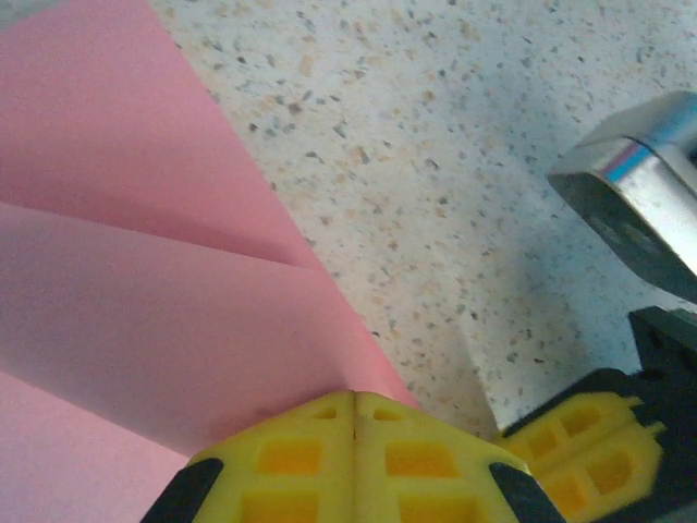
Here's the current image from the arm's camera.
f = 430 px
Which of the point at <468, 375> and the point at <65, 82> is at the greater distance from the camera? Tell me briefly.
The point at <468, 375>.
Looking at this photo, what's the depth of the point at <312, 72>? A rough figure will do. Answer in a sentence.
I'd estimate 10 cm.
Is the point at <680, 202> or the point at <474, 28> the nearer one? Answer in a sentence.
It looks like the point at <680, 202> is nearer.
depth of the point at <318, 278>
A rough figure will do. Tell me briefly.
Roughly 9 cm from the viewpoint.
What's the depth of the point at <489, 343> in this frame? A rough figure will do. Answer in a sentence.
Its depth is about 13 cm.
